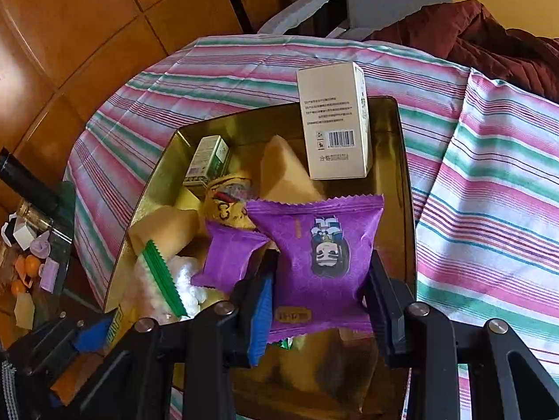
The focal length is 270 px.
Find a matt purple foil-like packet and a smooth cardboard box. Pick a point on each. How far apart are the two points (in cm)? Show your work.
Matt purple foil-like packet: at (321, 252), depth ≈ 10.1 cm
Smooth cardboard box: at (335, 124), depth ≈ 22.1 cm
Gap in the image plane ≈ 7.7 cm
Depth gap = 22.1 - 10.1 = 12.0 cm
Straight-line distance = sqrt(gap in the image plane^2 + depth gap^2) = sqrt(7.7^2 + 12.0^2) = 14.3 cm
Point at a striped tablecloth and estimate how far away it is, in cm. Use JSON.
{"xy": [542, 185], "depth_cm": 21.3}
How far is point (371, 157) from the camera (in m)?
0.254
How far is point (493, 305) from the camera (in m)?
0.173
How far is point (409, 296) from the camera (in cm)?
8.6
